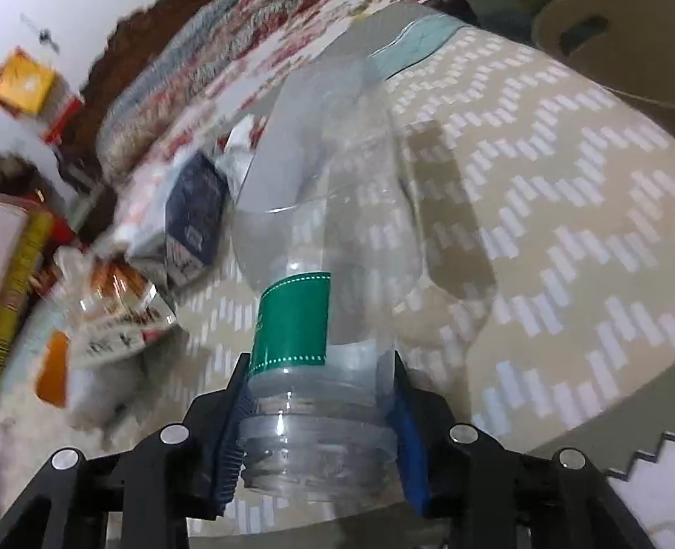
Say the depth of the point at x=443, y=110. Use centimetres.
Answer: 20.5
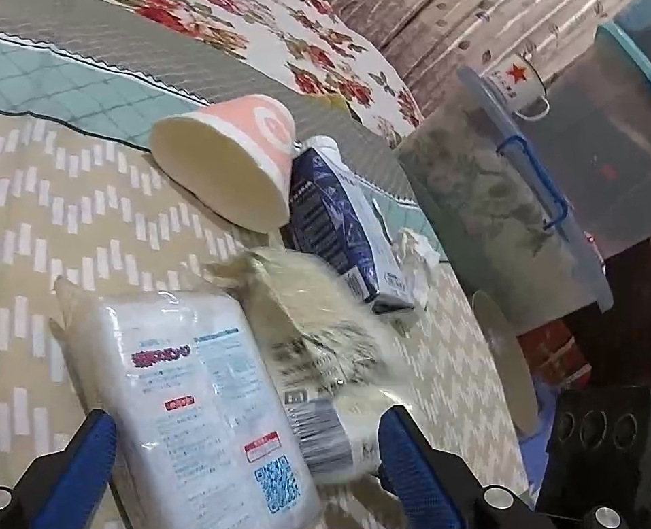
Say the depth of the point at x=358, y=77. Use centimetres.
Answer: 107.5
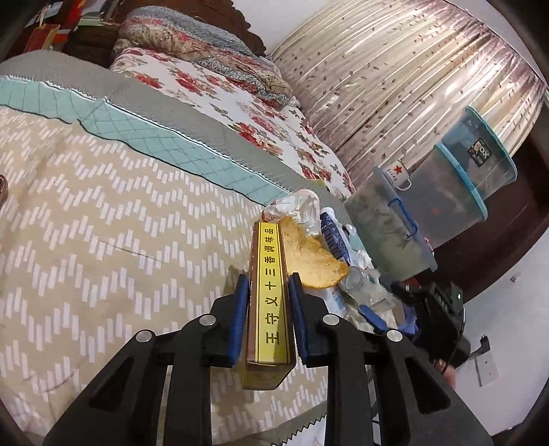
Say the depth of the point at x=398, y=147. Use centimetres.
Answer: 117.8
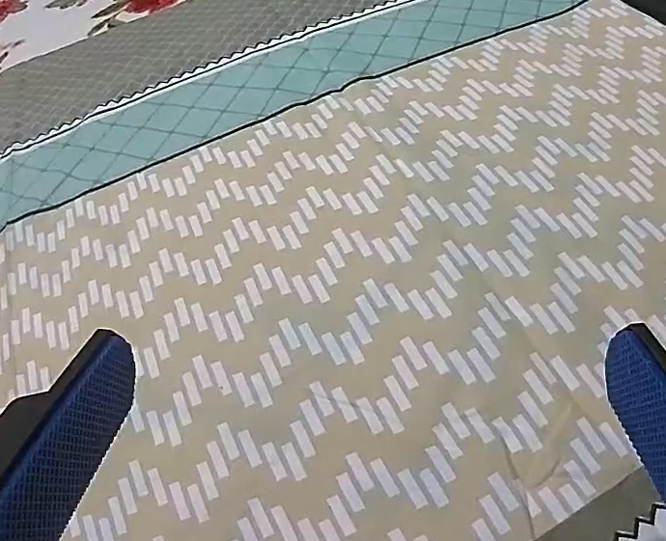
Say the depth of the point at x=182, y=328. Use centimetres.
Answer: 27.3
